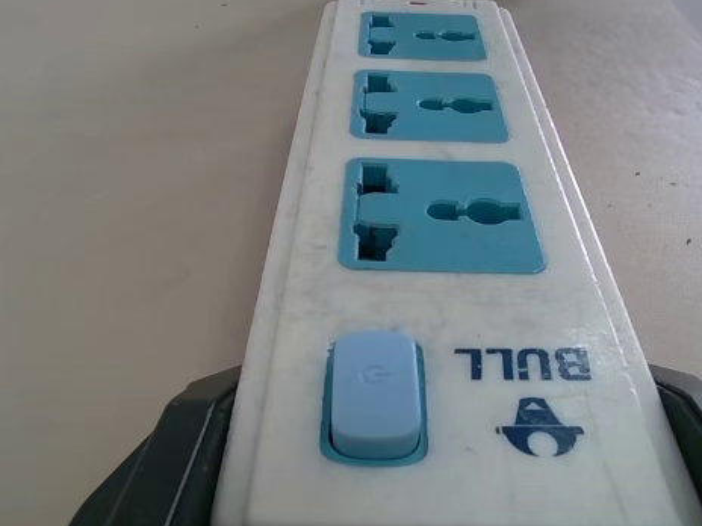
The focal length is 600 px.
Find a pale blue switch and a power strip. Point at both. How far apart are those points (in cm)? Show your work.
Pale blue switch: at (377, 372), depth ≈ 7.5 cm
Power strip: at (454, 461), depth ≈ 7.0 cm
Difference across the image ≈ 1.4 cm
Depth difference = 7.5 - 7.0 = 0.5 cm
Straight-line distance = sqrt(difference across the image^2 + depth difference^2) = sqrt(1.4^2 + 0.5^2) = 1.5 cm
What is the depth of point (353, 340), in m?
0.08
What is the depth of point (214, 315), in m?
0.13
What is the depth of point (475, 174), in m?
0.11
